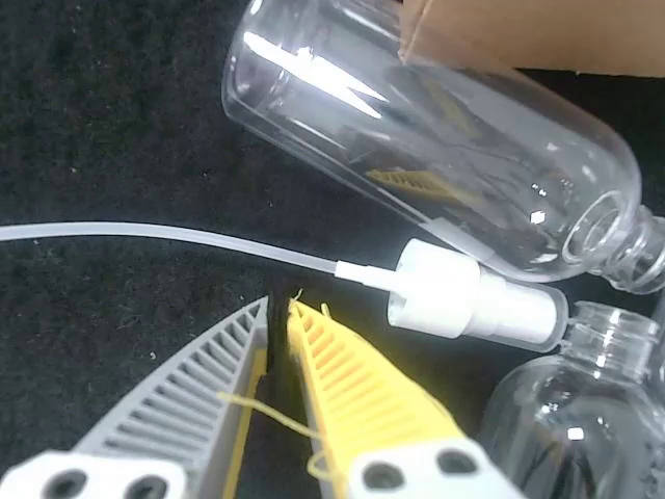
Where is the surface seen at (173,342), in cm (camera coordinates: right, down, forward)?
(-4.2, 2.8, 13.4)

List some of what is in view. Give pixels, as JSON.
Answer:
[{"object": "clear plastic bottle", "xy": [436, 157]}]

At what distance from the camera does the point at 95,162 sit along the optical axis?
13.7 centimetres

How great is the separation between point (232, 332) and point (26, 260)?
0.220 ft

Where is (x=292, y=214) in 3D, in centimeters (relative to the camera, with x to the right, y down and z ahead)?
(-0.8, -0.8, 13.7)

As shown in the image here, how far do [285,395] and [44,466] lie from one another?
6.5cm

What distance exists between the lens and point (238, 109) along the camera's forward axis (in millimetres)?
135

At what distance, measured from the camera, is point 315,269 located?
0.136 meters

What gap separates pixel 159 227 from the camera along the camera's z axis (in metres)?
0.136

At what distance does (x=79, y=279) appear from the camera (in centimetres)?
13.5

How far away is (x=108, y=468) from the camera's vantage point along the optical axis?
0.073 meters

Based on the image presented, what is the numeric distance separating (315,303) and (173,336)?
4.1cm

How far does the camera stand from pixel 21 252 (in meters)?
0.136

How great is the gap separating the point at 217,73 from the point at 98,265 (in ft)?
0.215

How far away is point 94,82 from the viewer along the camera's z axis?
0.455 ft
